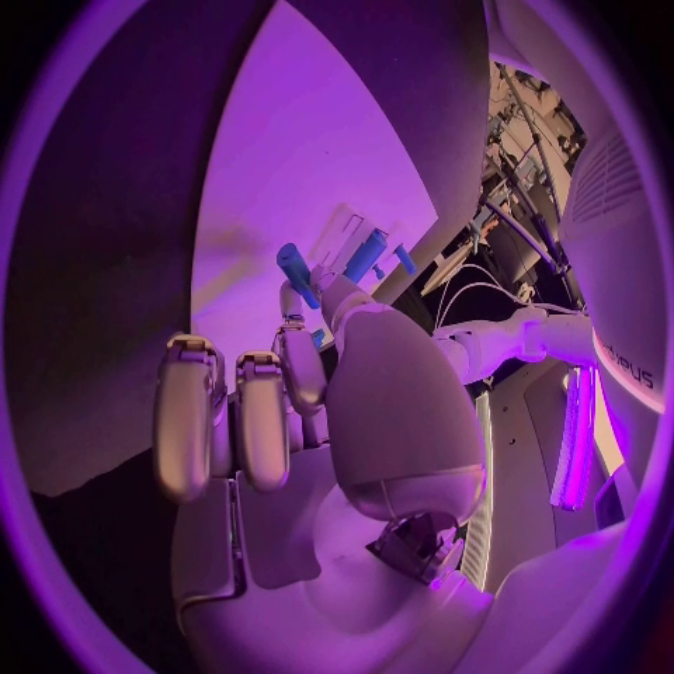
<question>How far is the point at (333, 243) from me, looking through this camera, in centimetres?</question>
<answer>Roughly 17 centimetres from the viewpoint.</answer>
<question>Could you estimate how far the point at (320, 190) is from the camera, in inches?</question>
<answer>Approximately 5 inches.</answer>
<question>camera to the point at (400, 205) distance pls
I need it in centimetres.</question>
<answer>I'd estimate 20 centimetres.</answer>
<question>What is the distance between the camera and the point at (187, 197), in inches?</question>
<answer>Estimated at 3 inches.</answer>
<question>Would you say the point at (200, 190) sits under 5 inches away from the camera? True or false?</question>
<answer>True.</answer>
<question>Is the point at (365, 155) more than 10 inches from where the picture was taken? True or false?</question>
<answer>False.</answer>
